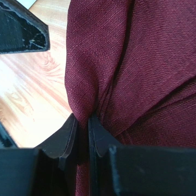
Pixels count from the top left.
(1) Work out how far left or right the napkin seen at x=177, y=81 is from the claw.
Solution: Best guess: 0.054 meters right.
